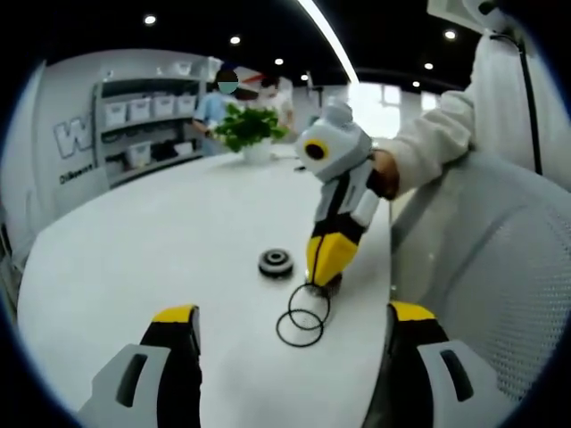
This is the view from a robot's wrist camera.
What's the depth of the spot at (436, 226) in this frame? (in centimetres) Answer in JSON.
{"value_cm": 22.7}
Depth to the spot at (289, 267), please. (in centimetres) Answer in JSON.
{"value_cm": 21.4}
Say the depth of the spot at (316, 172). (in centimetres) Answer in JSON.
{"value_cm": 21.6}
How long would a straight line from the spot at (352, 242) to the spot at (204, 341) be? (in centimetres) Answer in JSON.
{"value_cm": 16.3}
